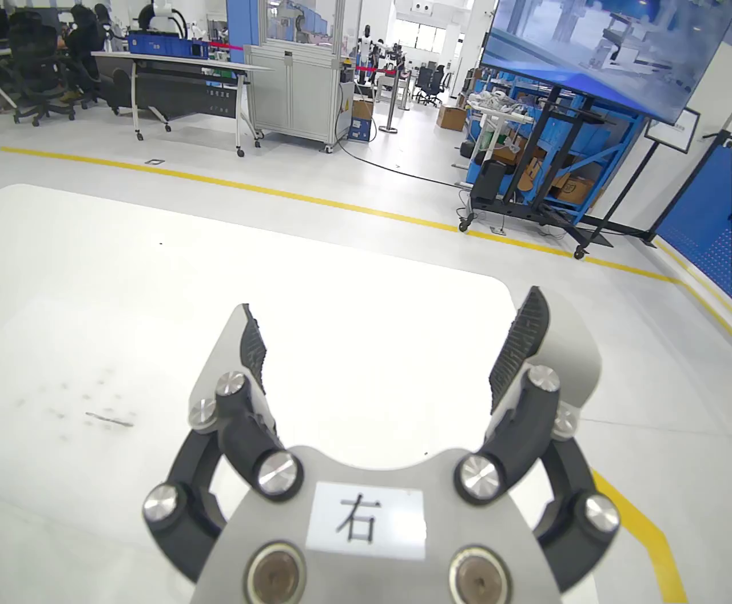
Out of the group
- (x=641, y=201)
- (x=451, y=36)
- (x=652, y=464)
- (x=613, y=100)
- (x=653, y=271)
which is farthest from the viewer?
(x=451, y=36)

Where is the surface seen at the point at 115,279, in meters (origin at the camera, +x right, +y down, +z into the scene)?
(-0.354, -0.008, 0.348)

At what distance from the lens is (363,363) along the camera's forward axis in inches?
12.91

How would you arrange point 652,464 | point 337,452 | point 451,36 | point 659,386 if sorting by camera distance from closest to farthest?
point 337,452 → point 652,464 → point 659,386 → point 451,36

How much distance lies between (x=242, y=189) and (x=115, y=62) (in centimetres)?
241.0

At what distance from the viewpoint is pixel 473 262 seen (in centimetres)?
186.9

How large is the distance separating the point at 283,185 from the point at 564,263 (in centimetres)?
226.8

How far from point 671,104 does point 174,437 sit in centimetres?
278.2

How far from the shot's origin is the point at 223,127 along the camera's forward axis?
9.993 ft

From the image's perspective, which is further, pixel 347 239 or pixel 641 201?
pixel 641 201

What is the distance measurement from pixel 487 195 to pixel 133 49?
10.558 feet

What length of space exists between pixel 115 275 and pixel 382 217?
6.276ft

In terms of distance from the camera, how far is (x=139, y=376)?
0.265 metres

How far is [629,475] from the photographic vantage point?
0.954m

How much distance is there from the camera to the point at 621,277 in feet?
6.593

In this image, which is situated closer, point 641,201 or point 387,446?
point 387,446

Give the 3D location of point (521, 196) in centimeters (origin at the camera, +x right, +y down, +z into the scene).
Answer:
(135.8, -83.4, 257.5)

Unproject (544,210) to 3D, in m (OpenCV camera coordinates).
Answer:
(1.370, -0.618, 2.251)

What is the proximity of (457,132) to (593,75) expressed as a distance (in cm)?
384.3

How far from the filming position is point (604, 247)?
2353 mm

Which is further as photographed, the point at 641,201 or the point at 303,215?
the point at 641,201

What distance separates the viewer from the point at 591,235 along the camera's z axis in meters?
2.185

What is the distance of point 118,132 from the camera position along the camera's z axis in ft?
8.245
